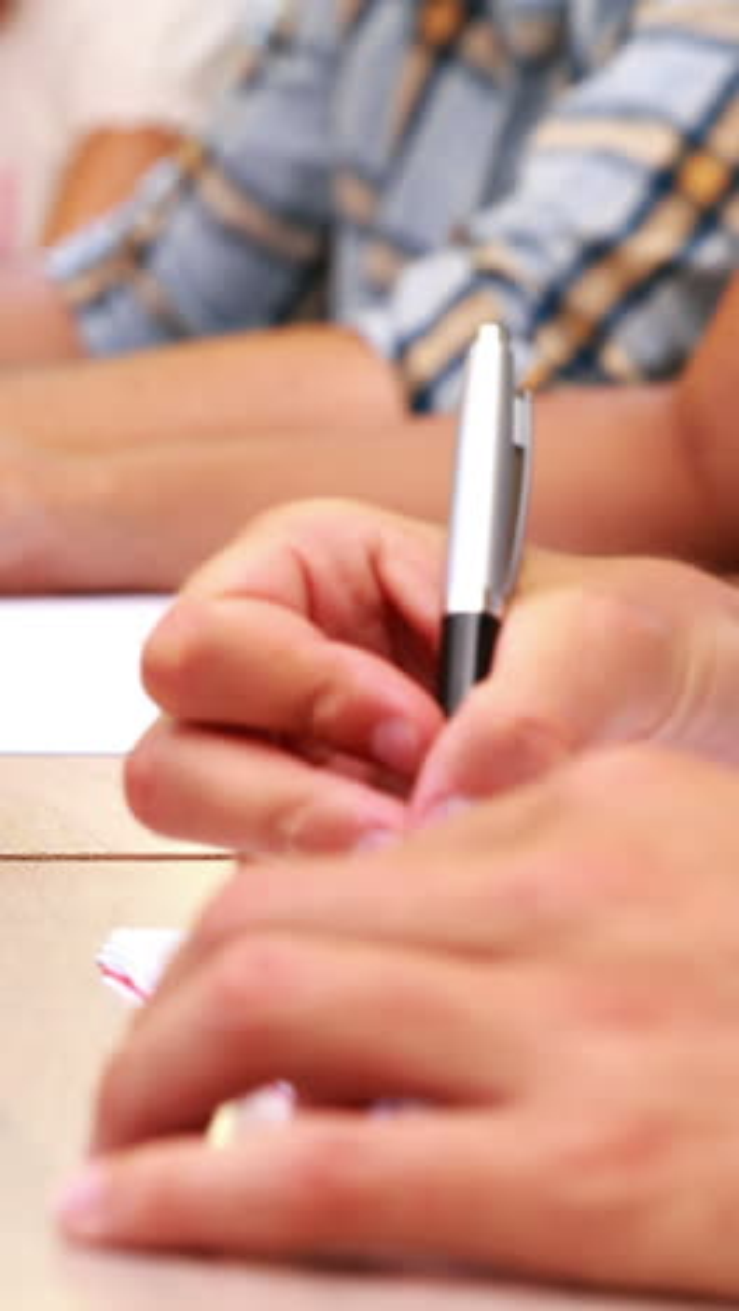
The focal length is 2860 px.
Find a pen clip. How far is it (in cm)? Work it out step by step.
Position in the image: (522, 480)
Opposite edges: (508, 595), (527, 393)
Size in the image = √((527 − 508)² + (595 − 393)²) = 203 px
Actual size ≈ 4.4 cm
Depth = focal length × actual size / size in the image = 2860 × 4.4 / 203 = 62.0 cm
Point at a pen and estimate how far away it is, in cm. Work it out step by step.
Position in the image: (485, 514)
Opposite edges: (452, 712), (502, 329)
Size in the image = √((502 − 452)² + (712 − 329)²) = 386 px
Actual size ≈ 7.9 cm
Depth = focal length × actual size / size in the image = 2860 × 7.9 / 386 = 58.5 cm
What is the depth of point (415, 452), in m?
0.89
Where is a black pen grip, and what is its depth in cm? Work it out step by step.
Position in the image: (466, 656)
Opposite edges: (446, 712), (480, 614)
Size in the image = √((480 − 446)² + (712 − 614)²) = 104 px
Actual size ≈ 2.0 cm
Depth = focal length × actual size / size in the image = 2860 × 2.0 / 104 = 55.0 cm
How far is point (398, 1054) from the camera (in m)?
0.43
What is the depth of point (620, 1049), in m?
0.44
